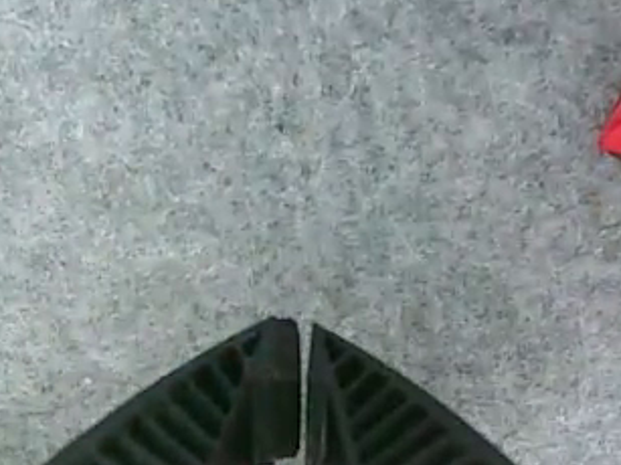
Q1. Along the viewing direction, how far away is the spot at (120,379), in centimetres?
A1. 24.7

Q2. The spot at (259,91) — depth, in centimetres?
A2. 20.9

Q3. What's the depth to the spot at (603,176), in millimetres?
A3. 212

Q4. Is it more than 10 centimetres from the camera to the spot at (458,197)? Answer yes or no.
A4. Yes

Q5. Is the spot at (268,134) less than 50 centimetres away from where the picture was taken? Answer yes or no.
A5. Yes

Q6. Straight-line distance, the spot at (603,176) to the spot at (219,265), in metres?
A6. 0.096

